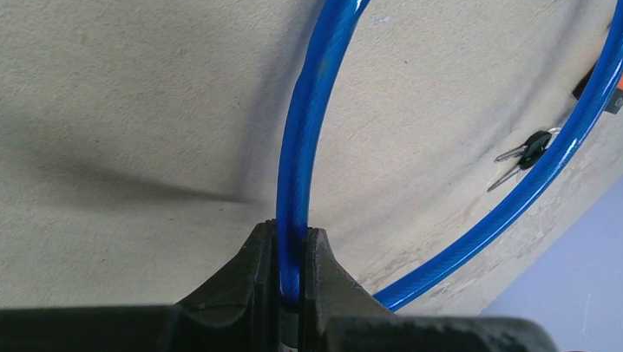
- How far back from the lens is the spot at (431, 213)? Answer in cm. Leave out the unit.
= 26.4
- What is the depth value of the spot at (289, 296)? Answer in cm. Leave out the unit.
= 13.1
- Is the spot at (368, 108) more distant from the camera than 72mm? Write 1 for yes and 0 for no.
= 1
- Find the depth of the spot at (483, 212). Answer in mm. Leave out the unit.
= 321
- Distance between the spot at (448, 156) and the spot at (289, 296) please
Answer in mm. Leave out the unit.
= 142
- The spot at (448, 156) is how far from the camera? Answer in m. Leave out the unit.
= 0.226
